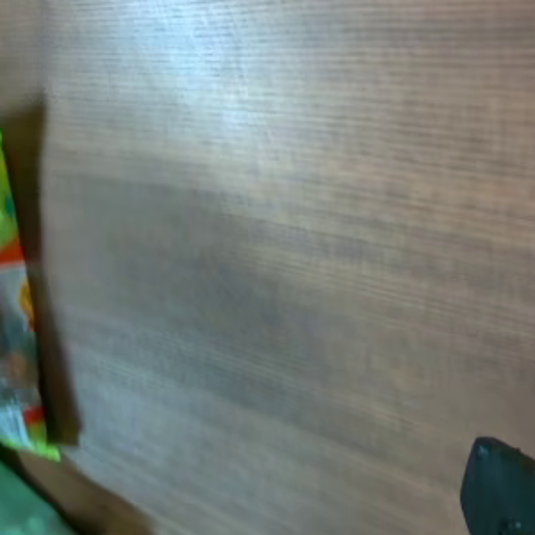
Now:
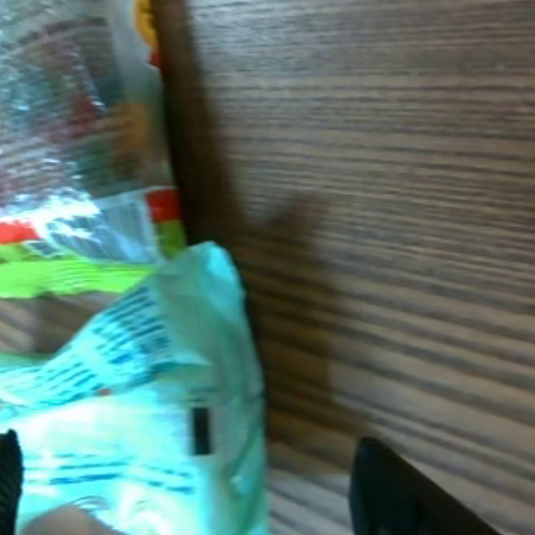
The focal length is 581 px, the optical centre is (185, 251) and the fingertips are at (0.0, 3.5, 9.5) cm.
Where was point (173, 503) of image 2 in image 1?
out of view
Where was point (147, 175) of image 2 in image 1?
[23, 396]
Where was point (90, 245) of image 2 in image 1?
out of view
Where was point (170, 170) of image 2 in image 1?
[38, 391]
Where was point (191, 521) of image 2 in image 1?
out of view
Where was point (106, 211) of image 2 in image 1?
out of view
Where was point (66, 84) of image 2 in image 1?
out of view
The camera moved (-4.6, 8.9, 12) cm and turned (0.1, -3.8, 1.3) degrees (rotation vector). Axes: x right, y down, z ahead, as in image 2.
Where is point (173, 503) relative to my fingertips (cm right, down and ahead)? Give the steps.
Match in image 1: out of view, so can't triangulate
Depth: about 13.1 cm
Right of the camera = (x - centre x) * depth / focal length = (173 - 185) * 13.1 / 581 = -0.3 cm
Down from the camera = (y - centre y) * depth / focal length = (503 - 251) * 13.1 / 581 = 5.7 cm
From the fingertips = (right, down, depth) - fingertips = (-0.3, 5.7, 13.1) - (0.0, 3.5, 9.5) = (-0.3, 2.2, 3.6) cm
If I closed now, would that point be between the fingertips? no
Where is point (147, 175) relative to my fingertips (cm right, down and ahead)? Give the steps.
Match in image 1: (23, 396)
Lens distortion: small
With the camera's turn undone = (23, 396) rotated by (-0.1, 3.8, -1.3) degrees = (67, 398)
Disparity in y = 398 - 175 = 223 px
Pixels from centre = 398 - 251 = 147 px
Depth = (focal length * move down - pixels from centre * move ahead) / disparity = (581 * 8.9 - 147 * 12) / 223 = (5170.9 - 1764) / 223 = 3406.9 / 223 = 15.3 cm
Right of the camera = (x - centre x) * depth / focal length = (147 - 185) * 15.3 / 581 = -1.0 cm
Down from the camera = (y - centre y) * depth / focal length = (175 - 251) * 15.3 / 581 = -2.0 cm
From the fingertips = (right, down, depth) - fingertips = (-1.0, -2.0, 15.3) - (0.0, 3.5, 9.5) = (-1.0, -5.5, 5.8) cm
If I closed now, would that point be between the fingertips? no
